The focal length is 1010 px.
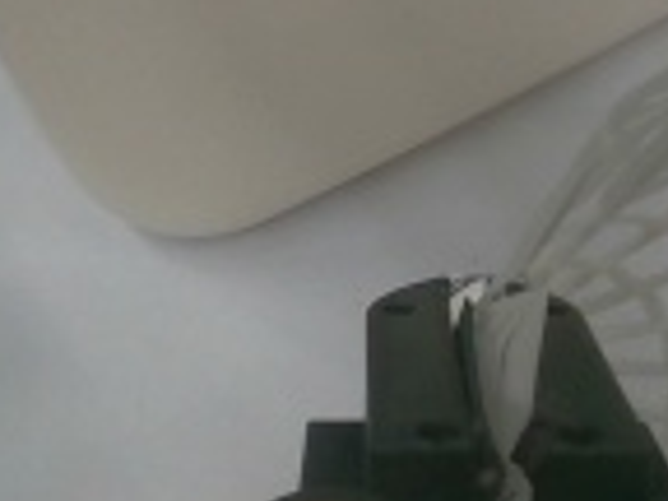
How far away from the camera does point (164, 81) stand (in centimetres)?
17.9

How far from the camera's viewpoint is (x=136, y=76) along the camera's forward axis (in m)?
0.176

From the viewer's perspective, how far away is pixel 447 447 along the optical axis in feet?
0.255

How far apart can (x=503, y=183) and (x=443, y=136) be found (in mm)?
19

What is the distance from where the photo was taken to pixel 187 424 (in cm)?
22.2

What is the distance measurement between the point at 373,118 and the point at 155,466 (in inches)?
3.48

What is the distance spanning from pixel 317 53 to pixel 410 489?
0.405 feet

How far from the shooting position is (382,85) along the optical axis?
0.683 feet

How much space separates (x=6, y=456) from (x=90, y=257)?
1.99 inches

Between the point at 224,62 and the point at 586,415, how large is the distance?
4.54 inches

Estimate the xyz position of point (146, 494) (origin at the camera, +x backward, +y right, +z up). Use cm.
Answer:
(-21.5, -4.0, -5.2)

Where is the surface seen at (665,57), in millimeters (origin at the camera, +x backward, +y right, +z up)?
(-258, 85, 49)

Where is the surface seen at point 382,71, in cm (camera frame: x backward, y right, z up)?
(-20.4, 1.0, 3.5)

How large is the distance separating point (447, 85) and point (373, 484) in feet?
0.508

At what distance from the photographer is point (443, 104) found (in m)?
0.227

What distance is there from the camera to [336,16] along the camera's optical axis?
7.11 inches

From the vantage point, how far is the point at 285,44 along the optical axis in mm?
181

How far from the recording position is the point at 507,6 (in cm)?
20.7
